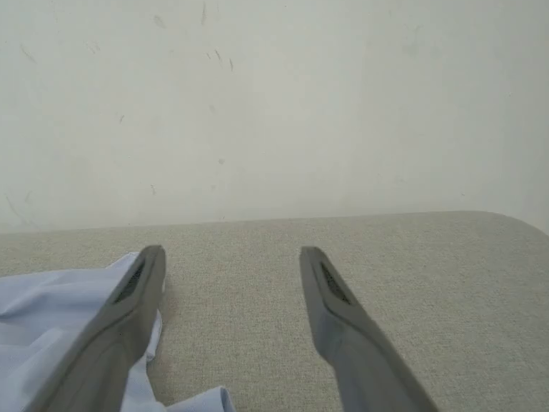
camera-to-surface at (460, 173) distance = 0.656 metres
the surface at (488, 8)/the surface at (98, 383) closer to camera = the surface at (98, 383)
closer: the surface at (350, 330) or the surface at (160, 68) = the surface at (350, 330)
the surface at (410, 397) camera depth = 0.064 metres
